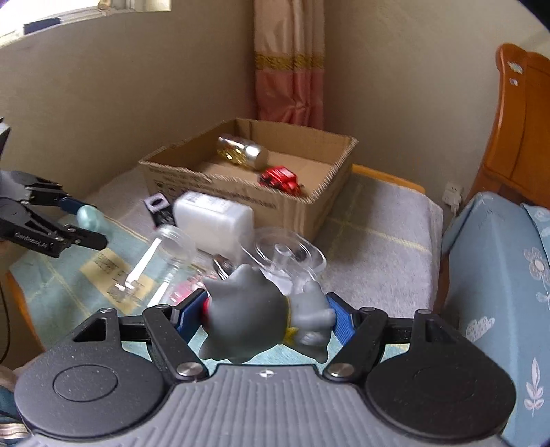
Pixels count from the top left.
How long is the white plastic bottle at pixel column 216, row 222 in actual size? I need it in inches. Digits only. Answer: 3.7
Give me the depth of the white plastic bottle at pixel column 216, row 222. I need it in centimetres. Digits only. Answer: 25.6
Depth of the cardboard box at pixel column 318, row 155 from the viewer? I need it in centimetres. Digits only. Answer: 45.6
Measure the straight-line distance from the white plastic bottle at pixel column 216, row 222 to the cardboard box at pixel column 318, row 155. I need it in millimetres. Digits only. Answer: 283
